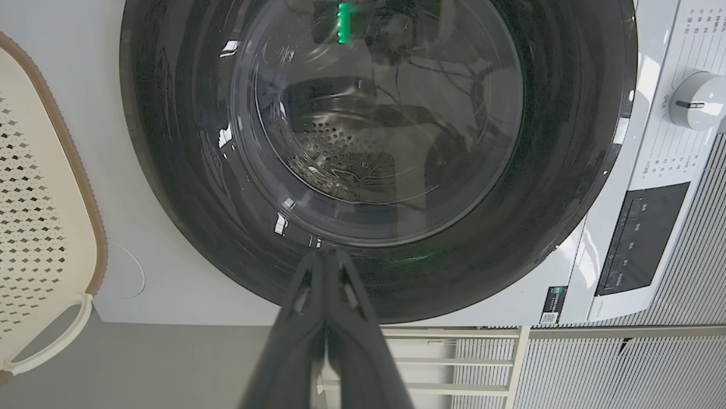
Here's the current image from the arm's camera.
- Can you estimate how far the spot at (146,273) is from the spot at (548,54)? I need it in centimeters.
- ~51.9 centimeters
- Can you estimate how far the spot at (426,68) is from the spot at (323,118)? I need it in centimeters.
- ~11.5 centimeters
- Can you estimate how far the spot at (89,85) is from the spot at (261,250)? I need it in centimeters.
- ~24.8 centimeters
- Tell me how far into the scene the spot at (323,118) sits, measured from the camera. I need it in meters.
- ~0.398 meters
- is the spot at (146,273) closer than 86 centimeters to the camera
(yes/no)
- yes
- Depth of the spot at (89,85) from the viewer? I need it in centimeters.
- ~36.1 centimeters
